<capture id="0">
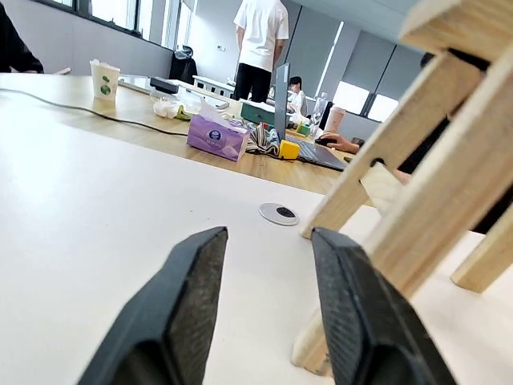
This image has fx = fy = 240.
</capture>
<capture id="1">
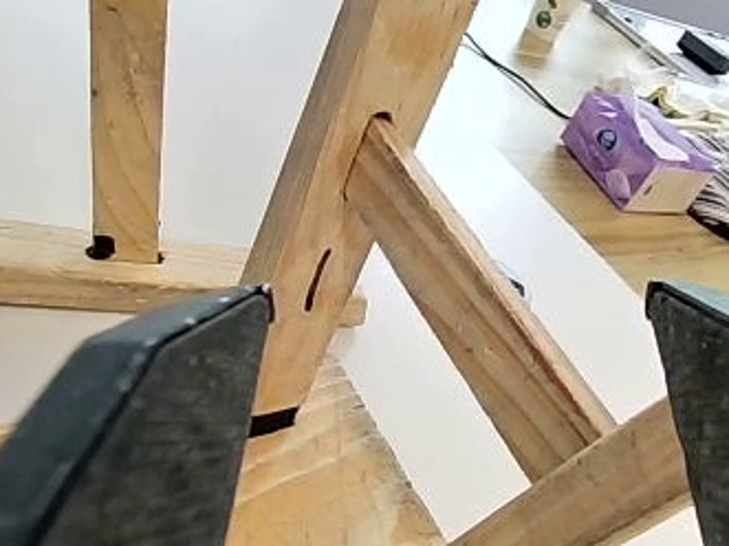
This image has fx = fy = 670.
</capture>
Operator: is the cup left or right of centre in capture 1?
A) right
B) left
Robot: A)
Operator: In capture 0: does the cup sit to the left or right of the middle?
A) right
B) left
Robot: B)
